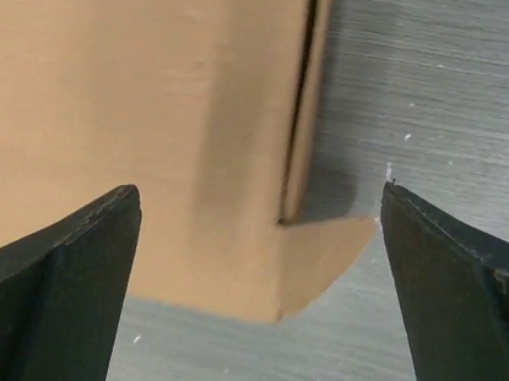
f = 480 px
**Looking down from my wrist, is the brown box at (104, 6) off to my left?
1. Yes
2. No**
1.

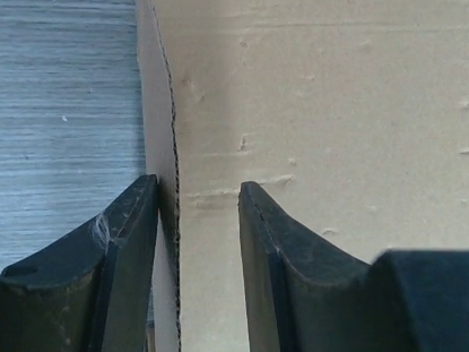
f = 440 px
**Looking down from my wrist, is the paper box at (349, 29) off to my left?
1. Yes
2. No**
2.

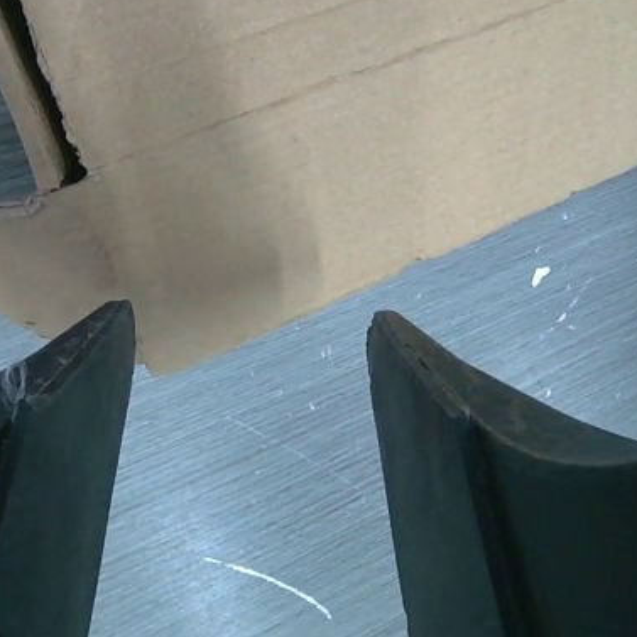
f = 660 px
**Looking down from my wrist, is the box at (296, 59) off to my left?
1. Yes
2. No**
2.

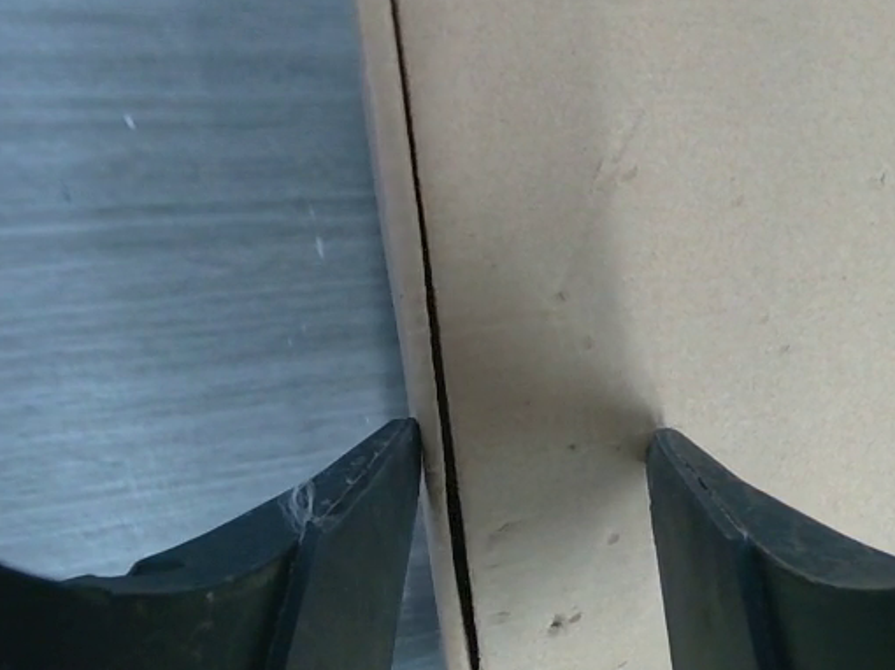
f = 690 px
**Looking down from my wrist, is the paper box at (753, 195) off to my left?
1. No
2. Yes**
1.

